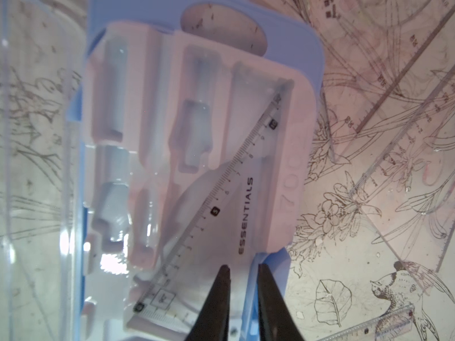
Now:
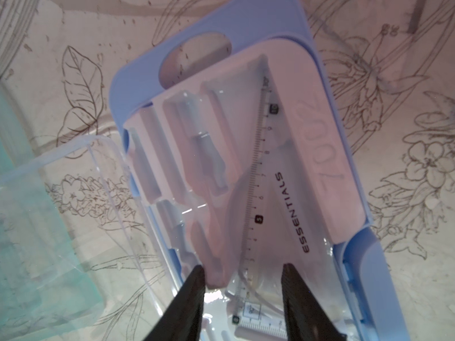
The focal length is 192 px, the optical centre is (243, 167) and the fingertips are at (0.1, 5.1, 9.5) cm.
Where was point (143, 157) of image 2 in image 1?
[111, 80]
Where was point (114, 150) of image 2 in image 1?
[52, 37]
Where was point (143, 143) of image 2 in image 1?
[129, 66]
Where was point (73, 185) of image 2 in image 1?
out of view
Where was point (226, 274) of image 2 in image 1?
[155, 257]
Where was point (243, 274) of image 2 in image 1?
[172, 259]
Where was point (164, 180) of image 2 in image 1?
[136, 127]
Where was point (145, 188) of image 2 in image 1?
[95, 118]
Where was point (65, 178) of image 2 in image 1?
out of view
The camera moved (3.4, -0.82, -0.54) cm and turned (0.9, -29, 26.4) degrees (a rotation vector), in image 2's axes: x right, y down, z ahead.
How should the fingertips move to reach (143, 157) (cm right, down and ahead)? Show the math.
Match in image 1: (111, 80)
Lens distortion: small
With the camera's turn undone = (111, 80) rotated by (-0.9, 29, -26.4) degrees = (204, 135)
Disparity in x = 204 - 143 = 61 px
Pixels from centre = 204 - 243 = -39 px
Depth = (focal length * move right - pixels from centre * move ahead) / disparity = (192 * 3.4 - (-39) * (-0.54)) / 61 = (652.8 - 21.06) / 61 = 631.74 / 61 = 10.4 cm
Right of the camera = (x - centre x) * depth / focal length = (143 - 243) * 10.4 / 192 = -5.4 cm
Down from the camera = (y - centre y) * depth / focal length = (157 - 167) * 10.4 / 192 = -0.5 cm
From the fingertips = (right, down, depth) - fingertips = (-5.4, -0.5, 10.4) - (0.1, 5.1, 9.5) = (-5.5, -5.6, 0.9) cm
Between the fingers? no
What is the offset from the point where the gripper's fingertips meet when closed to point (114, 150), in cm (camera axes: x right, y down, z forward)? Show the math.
Match in image 1: (52, 37)
Lens distortion: small
With the camera's turn undone = (52, 37) rotated by (-0.9, 29, -26.4) degrees = (164, 129)
Disparity in x = 164 - 114 = 50 px
Pixels from centre = 164 - 243 = -79 px
Depth = (focal length * move right - pixels from centre * move ahead) / disparity = (192 * 3.4 - (-79) * (-0.54)) / 50 = (652.8 - 42.66) / 50 = 610.14 / 50 = 12.2 cm
Right of the camera = (x - centre x) * depth / focal length = (114 - 243) * 12.2 / 192 = -8.2 cm
Down from the camera = (y - centre y) * depth / focal length = (150 - 167) * 12.2 / 192 = -1.1 cm
From the fingertips = (right, down, depth) - fingertips = (-8.2, -1.1, 12.2) - (0.1, 5.1, 9.5) = (-8.3, -6.2, 2.7) cm
Between the fingers? no
